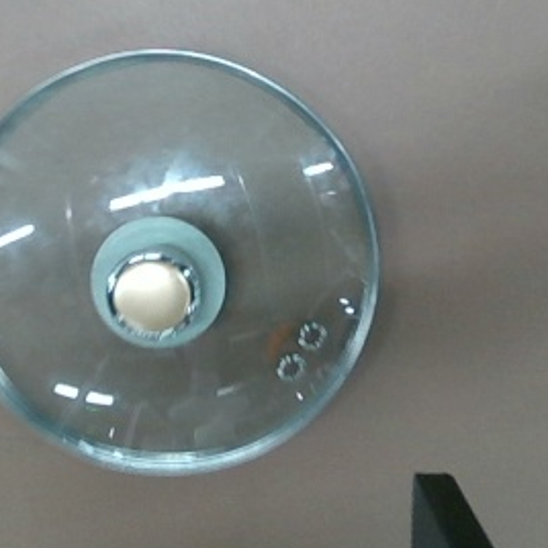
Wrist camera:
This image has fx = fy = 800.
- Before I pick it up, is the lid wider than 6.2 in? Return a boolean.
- true
